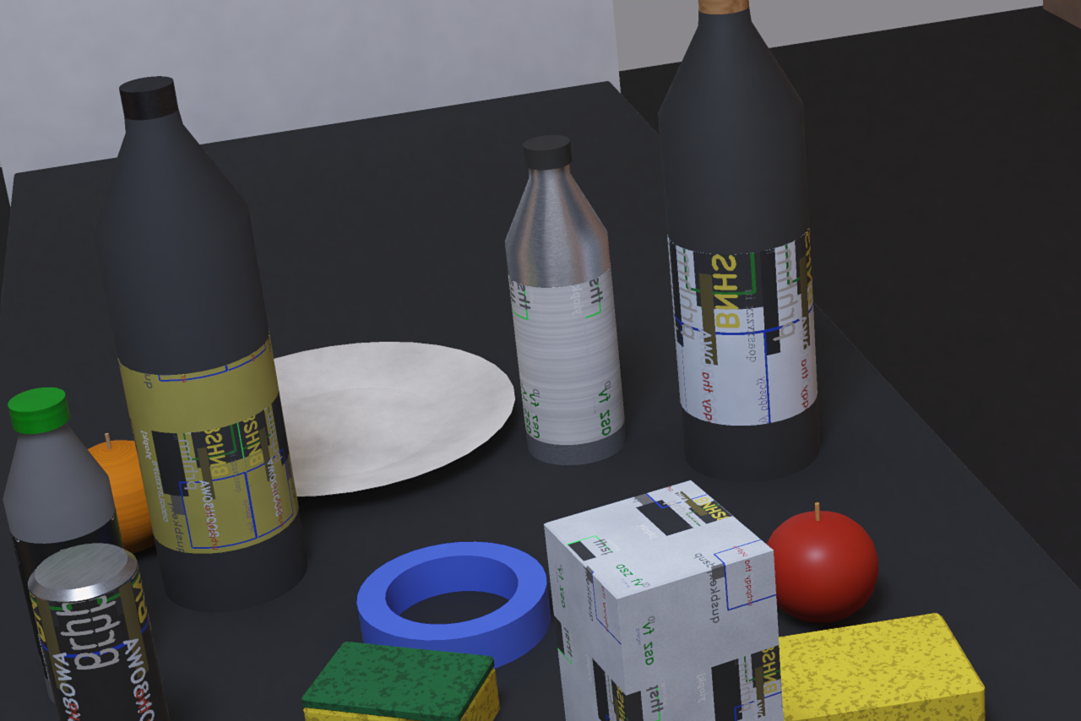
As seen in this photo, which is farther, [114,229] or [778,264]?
[778,264]

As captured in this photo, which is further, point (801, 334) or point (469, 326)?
point (469, 326)

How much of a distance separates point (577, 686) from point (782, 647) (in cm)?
21.1

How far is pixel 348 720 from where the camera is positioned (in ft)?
3.402

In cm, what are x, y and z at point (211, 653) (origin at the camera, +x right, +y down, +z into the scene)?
(-18.8, 16.7, 115.7)

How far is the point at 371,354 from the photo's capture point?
1.493 m

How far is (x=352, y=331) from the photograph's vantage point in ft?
5.167

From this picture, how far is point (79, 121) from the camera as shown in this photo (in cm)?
203.9

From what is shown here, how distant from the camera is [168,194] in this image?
1106 millimetres

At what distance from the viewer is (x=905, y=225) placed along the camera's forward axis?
13.939 ft

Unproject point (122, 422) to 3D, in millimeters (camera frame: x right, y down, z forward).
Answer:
(-302, 45, 1461)

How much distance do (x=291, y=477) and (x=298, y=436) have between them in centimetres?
19.2

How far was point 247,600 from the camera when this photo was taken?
3.927 ft

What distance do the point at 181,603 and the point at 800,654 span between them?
39.0 cm

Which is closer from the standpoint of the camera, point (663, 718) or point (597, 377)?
point (663, 718)

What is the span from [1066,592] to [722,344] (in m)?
0.257

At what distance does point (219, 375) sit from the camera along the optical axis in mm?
1140
